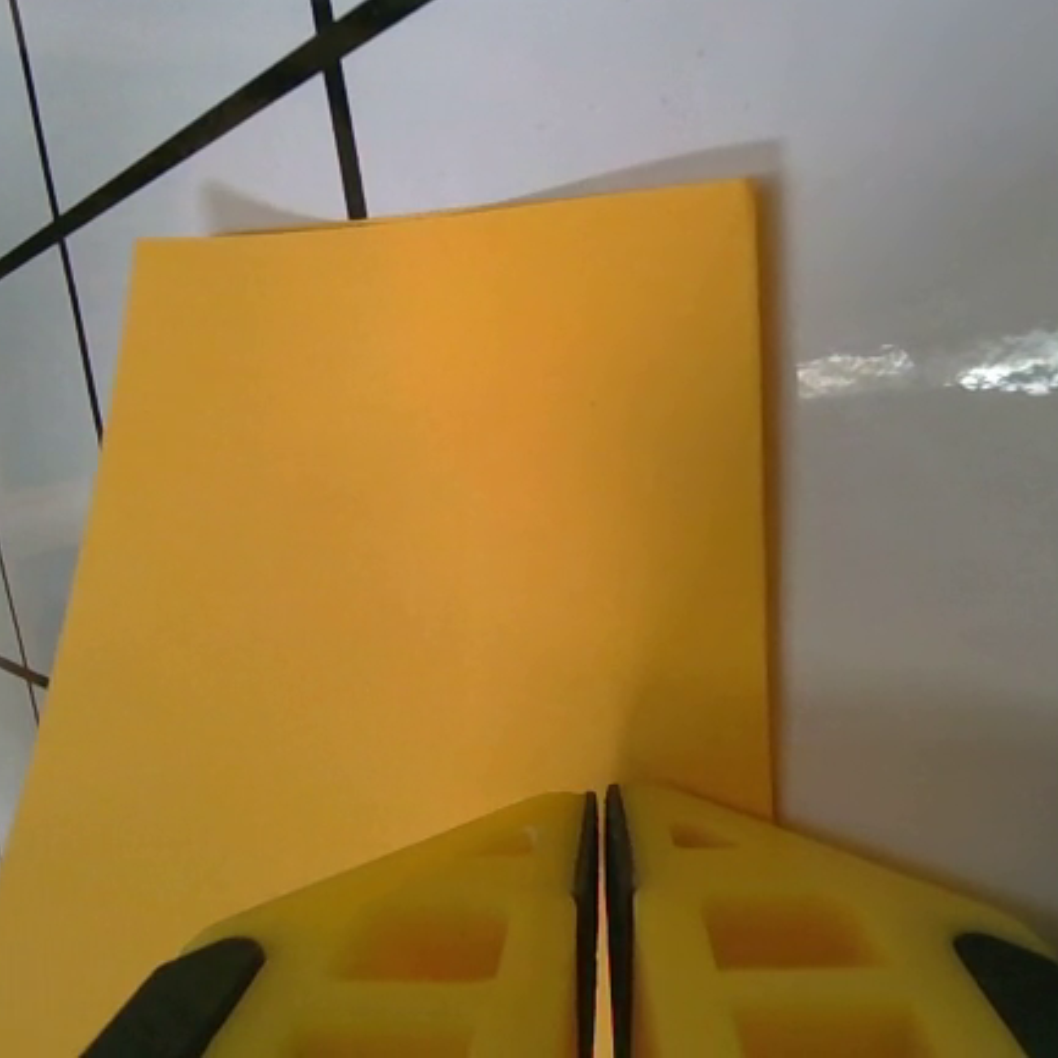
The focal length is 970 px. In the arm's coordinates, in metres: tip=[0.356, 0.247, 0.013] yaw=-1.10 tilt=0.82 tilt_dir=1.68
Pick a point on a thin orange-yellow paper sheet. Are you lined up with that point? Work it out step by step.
Thin orange-yellow paper sheet: at (421, 570)
Where the gripper would land if it went straight down: (632, 823)
Gap right in the picture ≈ -0.027 m
Gap up in the picture ≈ 0.022 m
Picture right, in the arm's axes = (cos(yaw), sin(yaw)) = (cos(-1.10), sin(-1.10)) = (0.454, -0.891)
Picture up, in the arm's axes = (-sin(yaw), cos(yaw)) = (0.891, 0.454)
Move = gap right × picture right + gap up × picture up = -0.027 × (0.454, -0.891) + 0.022 × (0.891, 0.454) = (0.007, 0.034) m
Goal = tip + move = (0.356, 0.247) + (0.007, 0.034) = (0.363, 0.281) m
Distance to move = √(0.007² + 0.034²) = 0.035 m
Lined up (within 0.02 m)? 0.035 ≥ 0.02, so no
